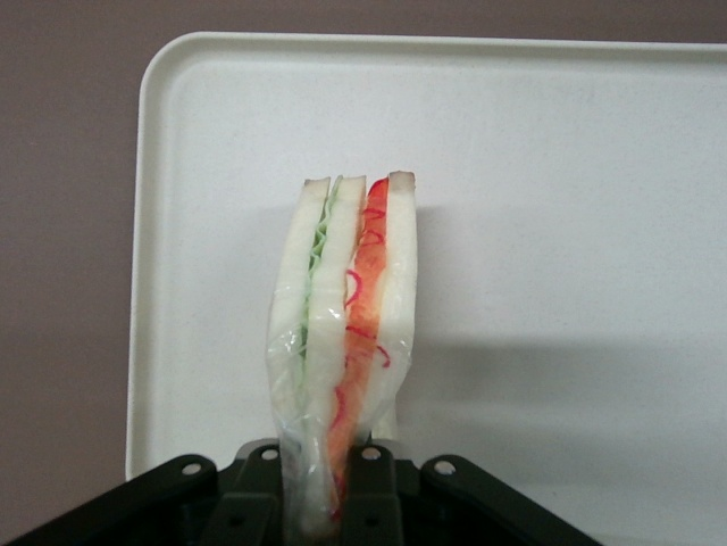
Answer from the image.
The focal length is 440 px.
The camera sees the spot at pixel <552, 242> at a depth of 22.4 cm.
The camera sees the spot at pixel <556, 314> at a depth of 22.5 cm.
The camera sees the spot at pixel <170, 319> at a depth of 24.2 cm.
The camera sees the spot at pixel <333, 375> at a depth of 12.7 cm.
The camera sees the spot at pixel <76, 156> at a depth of 24.7 cm.
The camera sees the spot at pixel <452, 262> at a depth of 22.8 cm.
